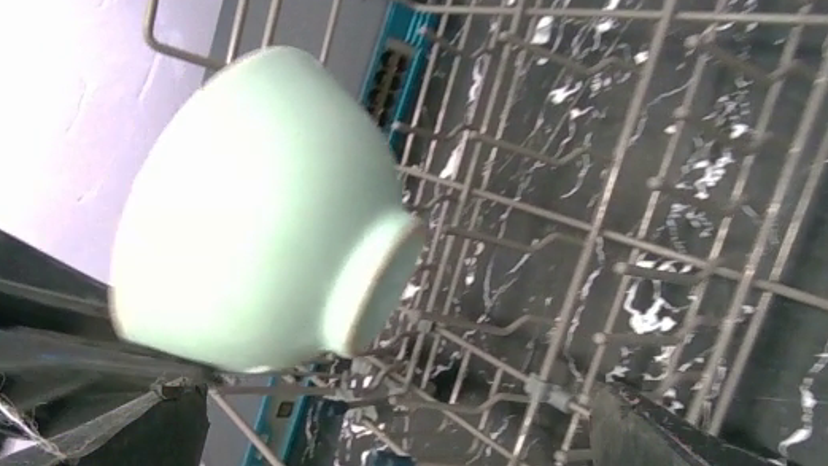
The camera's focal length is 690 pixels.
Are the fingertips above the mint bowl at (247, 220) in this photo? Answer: no
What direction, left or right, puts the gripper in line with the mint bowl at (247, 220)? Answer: left
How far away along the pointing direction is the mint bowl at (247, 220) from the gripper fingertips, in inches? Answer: 2.5
